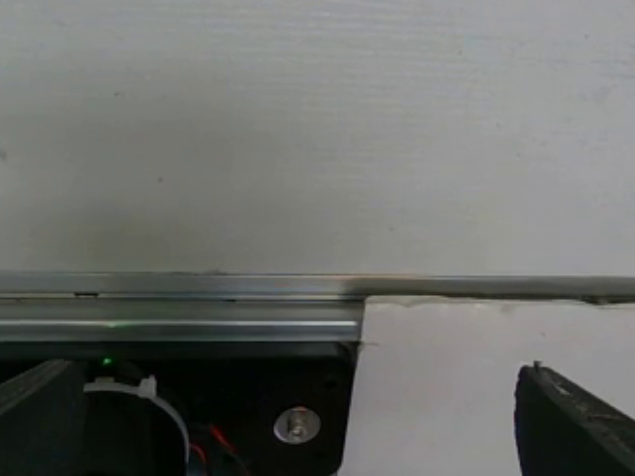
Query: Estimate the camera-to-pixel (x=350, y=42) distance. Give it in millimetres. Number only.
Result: 264
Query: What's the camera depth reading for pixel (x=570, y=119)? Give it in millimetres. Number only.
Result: 287
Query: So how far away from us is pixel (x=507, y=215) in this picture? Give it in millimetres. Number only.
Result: 302
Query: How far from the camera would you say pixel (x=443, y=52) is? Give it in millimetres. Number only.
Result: 269
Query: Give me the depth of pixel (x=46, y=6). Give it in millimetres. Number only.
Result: 246
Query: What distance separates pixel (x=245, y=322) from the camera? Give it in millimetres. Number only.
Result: 310
